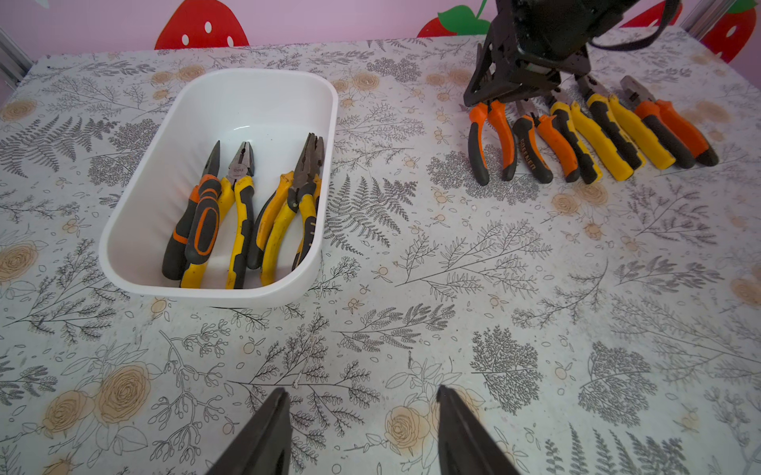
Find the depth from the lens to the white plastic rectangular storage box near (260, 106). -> Roughly 30.9 cm.
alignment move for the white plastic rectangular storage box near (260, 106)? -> Left by 12.9 cm, up by 8.4 cm.
